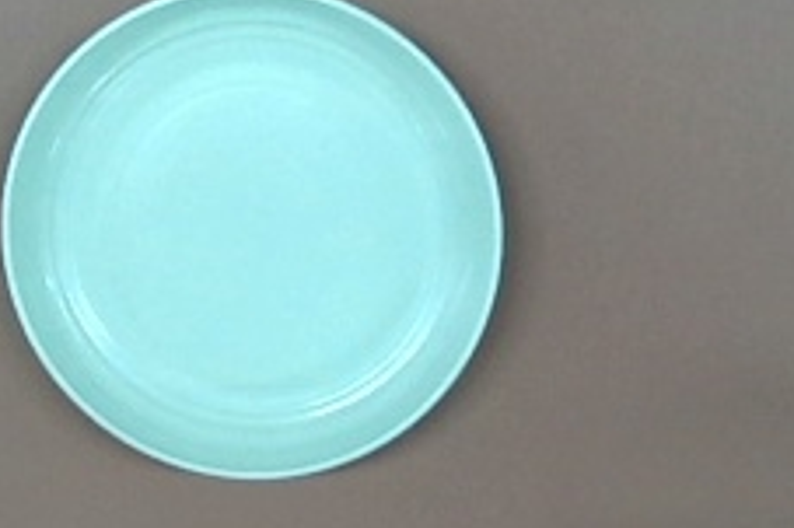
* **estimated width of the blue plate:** 19.8 centimeters
